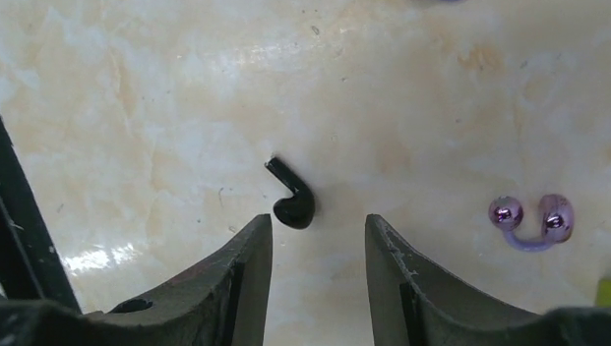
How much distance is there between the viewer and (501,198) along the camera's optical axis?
16.0 centimetres

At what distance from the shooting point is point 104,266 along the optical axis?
0.691ft

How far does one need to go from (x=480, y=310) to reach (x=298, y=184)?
0.112 meters

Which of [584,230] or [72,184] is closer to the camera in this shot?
[584,230]

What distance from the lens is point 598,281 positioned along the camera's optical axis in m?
0.164

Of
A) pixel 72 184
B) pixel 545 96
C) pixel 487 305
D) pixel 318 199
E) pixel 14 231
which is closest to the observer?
pixel 487 305

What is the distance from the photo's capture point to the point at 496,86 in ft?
0.505

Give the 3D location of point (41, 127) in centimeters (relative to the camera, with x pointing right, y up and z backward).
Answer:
(-11.9, 2.1, -19.8)

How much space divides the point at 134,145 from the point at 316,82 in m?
0.086

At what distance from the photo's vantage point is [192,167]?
18.8 cm

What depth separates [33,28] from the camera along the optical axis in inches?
7.33

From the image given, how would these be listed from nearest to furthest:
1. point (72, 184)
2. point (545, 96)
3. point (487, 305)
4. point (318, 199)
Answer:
point (487, 305) → point (545, 96) → point (318, 199) → point (72, 184)

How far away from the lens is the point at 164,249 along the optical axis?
0.660 ft

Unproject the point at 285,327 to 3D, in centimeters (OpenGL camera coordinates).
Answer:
(-0.9, -7.2, -19.9)

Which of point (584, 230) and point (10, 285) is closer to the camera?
point (584, 230)

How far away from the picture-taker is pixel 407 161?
168 mm

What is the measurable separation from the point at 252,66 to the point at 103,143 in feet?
0.255

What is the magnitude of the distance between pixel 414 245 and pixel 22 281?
202 millimetres

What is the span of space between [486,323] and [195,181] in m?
0.148

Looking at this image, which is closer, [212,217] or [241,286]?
[241,286]

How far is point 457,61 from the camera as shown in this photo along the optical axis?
155 mm

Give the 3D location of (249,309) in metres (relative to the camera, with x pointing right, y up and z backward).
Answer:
(-0.013, -0.032, -0.102)

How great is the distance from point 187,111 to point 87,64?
0.159ft
